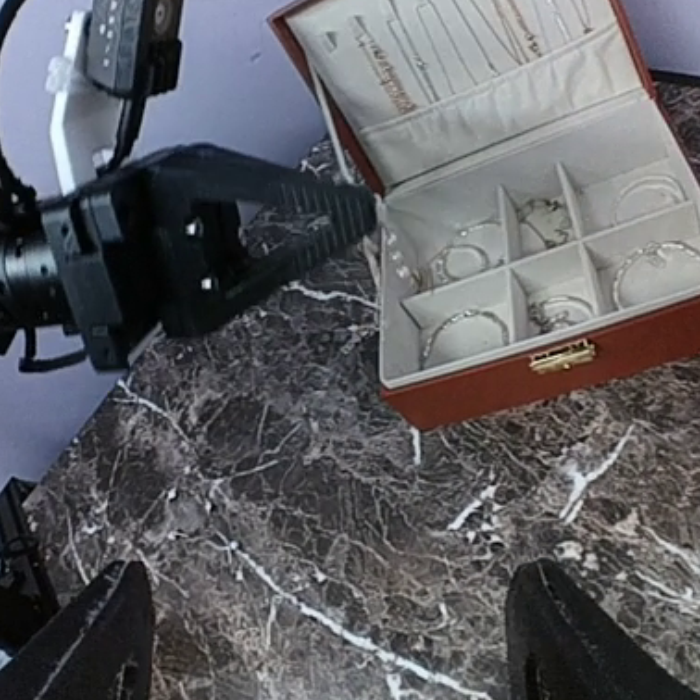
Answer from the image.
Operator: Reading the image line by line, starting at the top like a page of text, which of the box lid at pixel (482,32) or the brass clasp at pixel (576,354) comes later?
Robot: the brass clasp
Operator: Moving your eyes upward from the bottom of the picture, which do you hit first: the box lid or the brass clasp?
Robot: the brass clasp
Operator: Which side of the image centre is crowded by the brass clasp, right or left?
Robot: right
